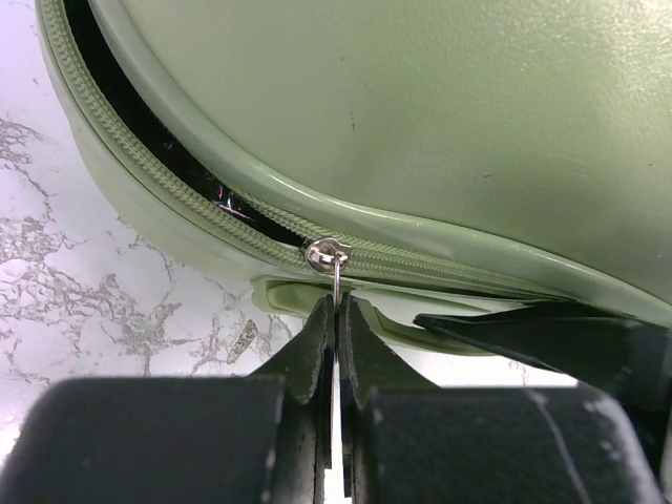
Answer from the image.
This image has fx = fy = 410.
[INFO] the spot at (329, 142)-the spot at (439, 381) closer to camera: The spot at (329, 142)
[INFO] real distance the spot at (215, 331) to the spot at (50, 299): 7.8 centimeters
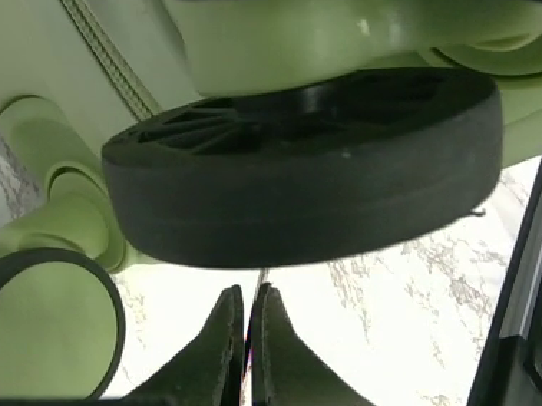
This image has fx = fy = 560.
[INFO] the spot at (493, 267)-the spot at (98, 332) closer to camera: The spot at (98, 332)
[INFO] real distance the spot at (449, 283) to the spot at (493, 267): 8.5 centimeters
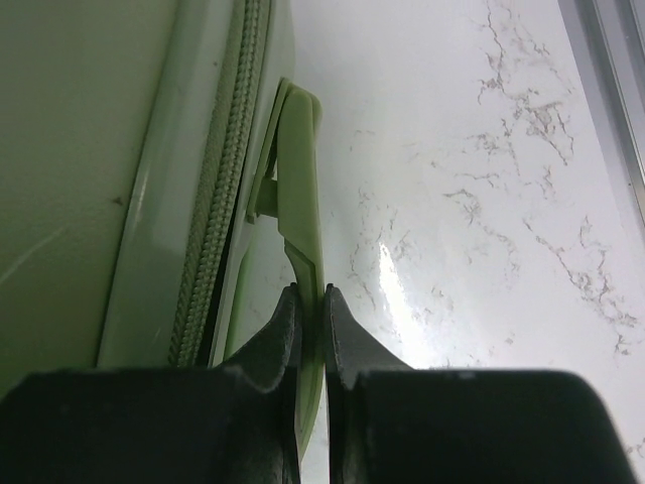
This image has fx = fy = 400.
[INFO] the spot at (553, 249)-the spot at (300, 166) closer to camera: The spot at (300, 166)
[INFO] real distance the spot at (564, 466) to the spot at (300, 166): 11.5 centimeters
